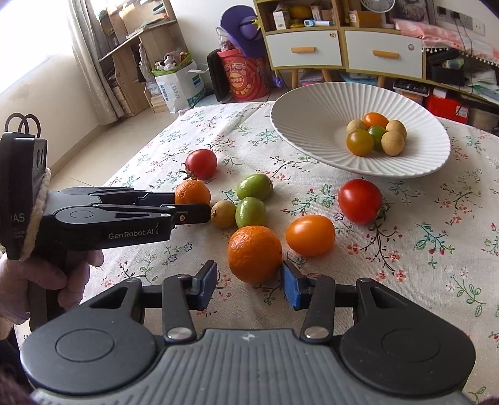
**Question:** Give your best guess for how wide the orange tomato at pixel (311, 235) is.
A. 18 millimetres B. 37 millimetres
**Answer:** B

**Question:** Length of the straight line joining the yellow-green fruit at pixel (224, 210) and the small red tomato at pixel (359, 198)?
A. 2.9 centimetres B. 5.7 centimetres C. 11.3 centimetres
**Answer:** C

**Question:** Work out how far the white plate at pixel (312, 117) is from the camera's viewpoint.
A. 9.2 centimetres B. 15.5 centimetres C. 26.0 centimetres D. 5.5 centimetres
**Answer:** C

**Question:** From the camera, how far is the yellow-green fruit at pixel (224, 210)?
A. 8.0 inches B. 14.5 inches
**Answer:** A

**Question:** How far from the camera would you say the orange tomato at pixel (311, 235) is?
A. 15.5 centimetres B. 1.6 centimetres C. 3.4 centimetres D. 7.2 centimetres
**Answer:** A

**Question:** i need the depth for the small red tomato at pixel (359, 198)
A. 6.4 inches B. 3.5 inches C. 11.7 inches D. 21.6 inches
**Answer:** A

